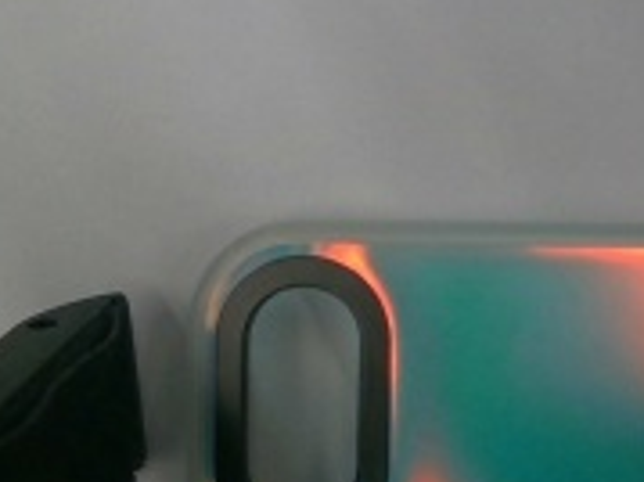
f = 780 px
Any idea how far the phone case seen at column 581, row 455 is from point column 149, row 311?
(A) 56 mm
(B) 87 mm
(C) 208 mm
(D) 134 mm
A
Is the phone case seen at column 581, row 455 less than 100 mm from the camera?
(A) No
(B) Yes
B
Are the camera and point column 142, row 185 separated by more than 70 mm?
(A) Yes
(B) No
A
what depth is point column 462, row 1 at
(A) 97 mm
(B) 48 mm
(C) 68 mm
A
